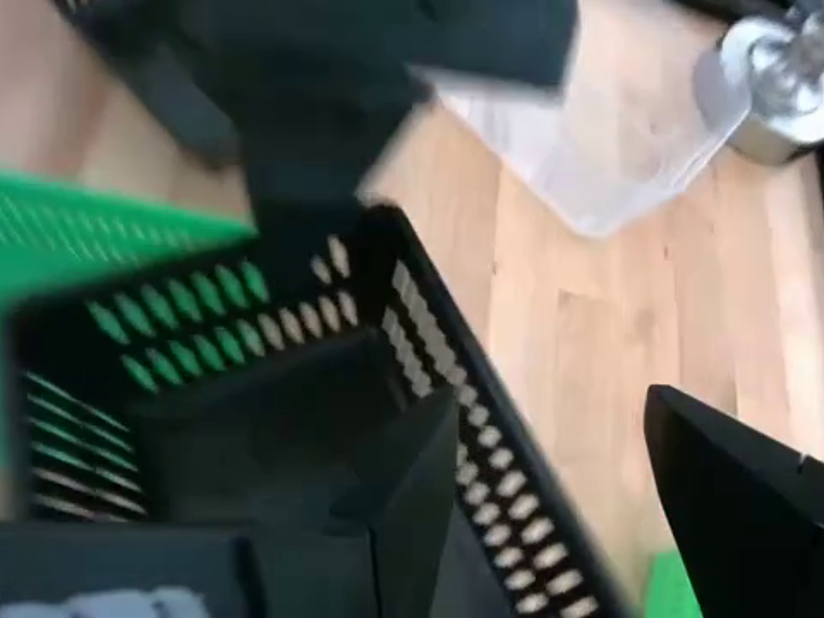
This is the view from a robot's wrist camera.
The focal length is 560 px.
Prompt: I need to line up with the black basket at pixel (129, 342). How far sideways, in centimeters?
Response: left 12.4 centimeters

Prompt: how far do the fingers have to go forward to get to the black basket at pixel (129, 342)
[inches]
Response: 2.4 inches

